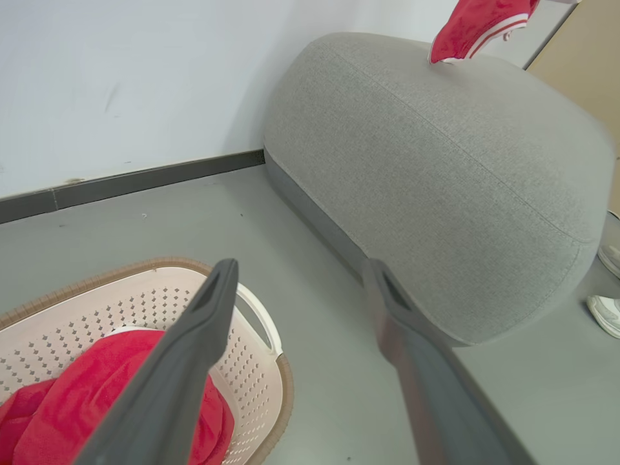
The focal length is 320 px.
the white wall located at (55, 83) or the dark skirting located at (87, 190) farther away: dark skirting
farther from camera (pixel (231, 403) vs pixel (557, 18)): pixel (557, 18)
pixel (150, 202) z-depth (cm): 59
